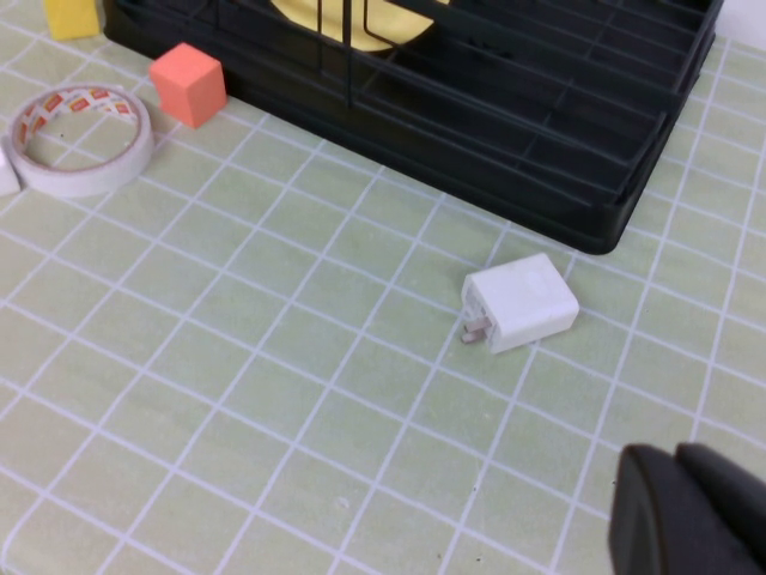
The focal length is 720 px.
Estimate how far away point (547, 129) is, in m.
0.52
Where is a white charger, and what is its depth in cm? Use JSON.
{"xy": [518, 303], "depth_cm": 43.4}
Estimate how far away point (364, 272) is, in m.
0.47
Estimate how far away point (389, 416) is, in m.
0.42
